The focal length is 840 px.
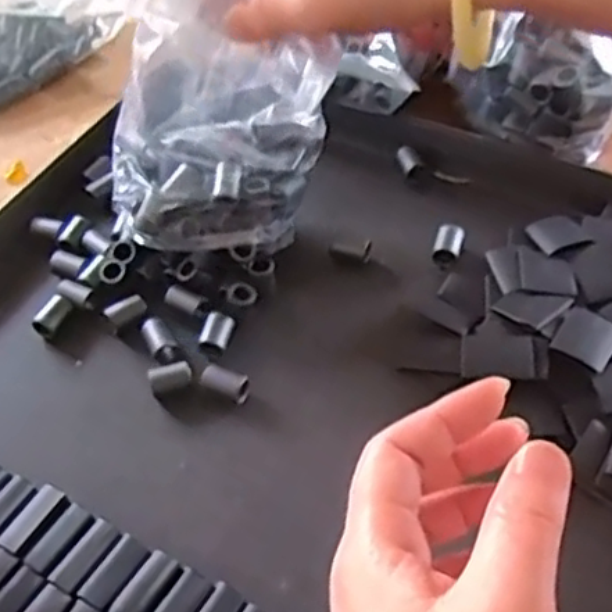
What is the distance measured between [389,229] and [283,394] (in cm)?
12.5

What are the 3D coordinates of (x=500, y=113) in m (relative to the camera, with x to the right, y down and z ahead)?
(0.107, -0.106, 0.475)

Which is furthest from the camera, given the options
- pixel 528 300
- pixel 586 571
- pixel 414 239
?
pixel 414 239

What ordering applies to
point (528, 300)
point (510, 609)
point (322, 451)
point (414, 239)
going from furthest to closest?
1. point (414, 239)
2. point (528, 300)
3. point (322, 451)
4. point (510, 609)

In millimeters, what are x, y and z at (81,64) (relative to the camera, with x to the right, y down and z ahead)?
(-159, -170, 600)

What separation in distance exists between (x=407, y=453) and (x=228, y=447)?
143 millimetres

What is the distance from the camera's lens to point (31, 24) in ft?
1.988

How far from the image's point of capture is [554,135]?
1.532 feet

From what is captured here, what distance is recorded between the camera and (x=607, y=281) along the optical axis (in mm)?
424

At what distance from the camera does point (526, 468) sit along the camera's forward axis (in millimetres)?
236

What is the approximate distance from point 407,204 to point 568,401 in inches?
6.31

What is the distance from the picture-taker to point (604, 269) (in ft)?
1.404

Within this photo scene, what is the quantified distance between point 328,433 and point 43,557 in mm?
135

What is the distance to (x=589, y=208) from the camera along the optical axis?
47.3 cm

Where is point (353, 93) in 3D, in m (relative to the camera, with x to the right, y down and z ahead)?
(0.028, -0.125, 0.505)

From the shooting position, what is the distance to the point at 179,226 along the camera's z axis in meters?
0.416

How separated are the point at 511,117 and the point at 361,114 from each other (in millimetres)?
90

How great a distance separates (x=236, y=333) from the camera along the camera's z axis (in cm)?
42.5

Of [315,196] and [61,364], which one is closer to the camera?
[61,364]

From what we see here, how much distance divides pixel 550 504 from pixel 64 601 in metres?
0.199

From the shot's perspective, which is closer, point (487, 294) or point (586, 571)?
point (586, 571)

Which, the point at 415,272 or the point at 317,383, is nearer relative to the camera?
the point at 317,383

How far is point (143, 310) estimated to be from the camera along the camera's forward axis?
16.83 inches
